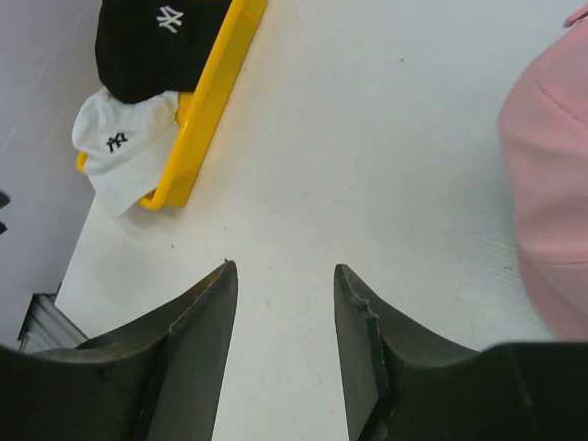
Q: When you look at this picture and think about how far things are from the camera, which would you say is nearer, the surface at (166, 116) or the surface at (384, 27)?
A: The surface at (384, 27).
Q: Could you estimate how much farther the surface at (392, 156) is from the camera than the surface at (582, 147) in meters?
A: 0.293 m.
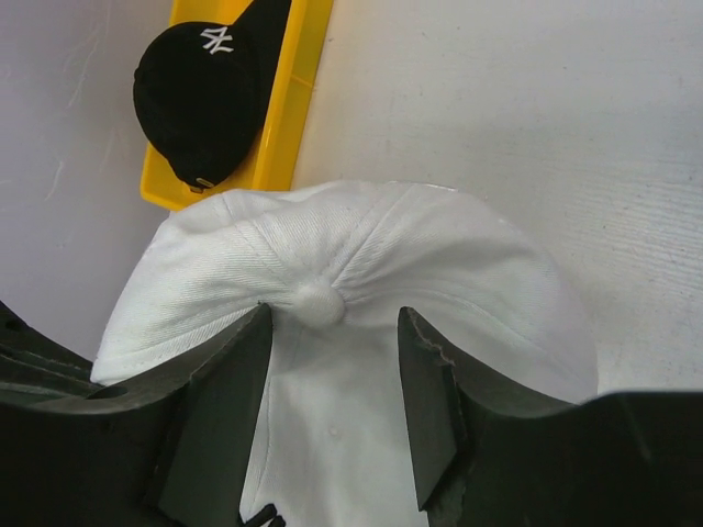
Q: When you look at this picture and think about how far things are from the camera, which would you say is nearer, the surface at (223, 460) or the surface at (315, 272)?
A: The surface at (223, 460).
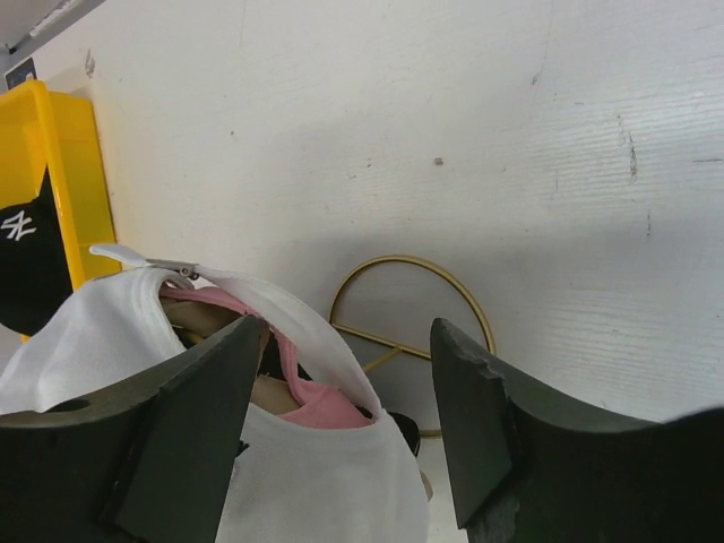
Q: When you look at this picture and think about how far things are from the camera, which would you say is nearer, the surface at (284, 499) or the surface at (199, 235)?
A: The surface at (284, 499).
